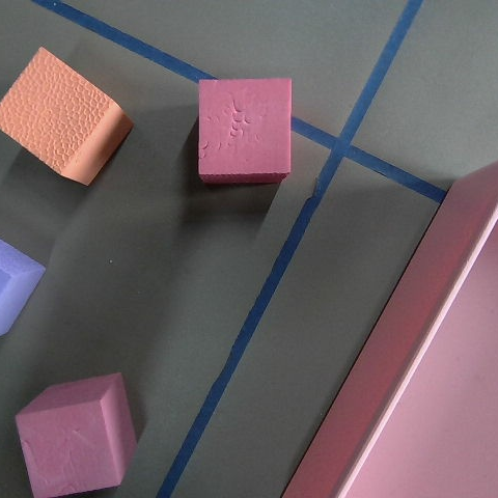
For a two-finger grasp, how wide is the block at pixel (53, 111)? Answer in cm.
about 7.9 centimeters
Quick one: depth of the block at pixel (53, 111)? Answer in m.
about 0.311 meters
